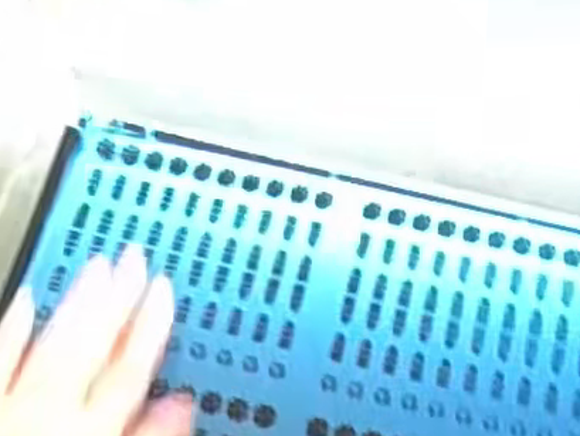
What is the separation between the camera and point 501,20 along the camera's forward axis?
513mm

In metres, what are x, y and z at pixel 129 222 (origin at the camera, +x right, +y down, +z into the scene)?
(-0.080, 0.001, 0.477)

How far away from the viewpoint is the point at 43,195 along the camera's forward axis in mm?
484

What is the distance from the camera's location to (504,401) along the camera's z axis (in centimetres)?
43.5

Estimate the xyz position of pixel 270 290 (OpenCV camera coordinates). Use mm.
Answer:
(-9, 35, 462)

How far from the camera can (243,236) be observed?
47.2cm

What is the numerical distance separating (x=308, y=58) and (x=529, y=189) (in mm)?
143

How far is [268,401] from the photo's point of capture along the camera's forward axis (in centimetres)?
44.3

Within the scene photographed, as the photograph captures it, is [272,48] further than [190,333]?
Yes

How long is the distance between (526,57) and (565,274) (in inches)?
5.02

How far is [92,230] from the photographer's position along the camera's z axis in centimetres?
47.8

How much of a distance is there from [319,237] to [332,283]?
25 millimetres

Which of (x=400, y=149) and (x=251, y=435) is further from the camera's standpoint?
(x=400, y=149)

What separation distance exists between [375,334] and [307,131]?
0.378 ft

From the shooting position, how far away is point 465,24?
0.515 meters

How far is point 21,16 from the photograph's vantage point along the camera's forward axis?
0.525 metres

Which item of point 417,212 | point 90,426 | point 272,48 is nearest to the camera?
point 90,426

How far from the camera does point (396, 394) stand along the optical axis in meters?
0.440

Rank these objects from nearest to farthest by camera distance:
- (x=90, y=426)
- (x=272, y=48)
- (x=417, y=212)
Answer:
1. (x=90, y=426)
2. (x=417, y=212)
3. (x=272, y=48)

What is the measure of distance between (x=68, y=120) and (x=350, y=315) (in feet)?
0.609

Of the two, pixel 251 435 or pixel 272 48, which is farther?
pixel 272 48

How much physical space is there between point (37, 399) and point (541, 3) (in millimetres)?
339

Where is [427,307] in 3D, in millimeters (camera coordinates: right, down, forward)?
(68, 44, 453)
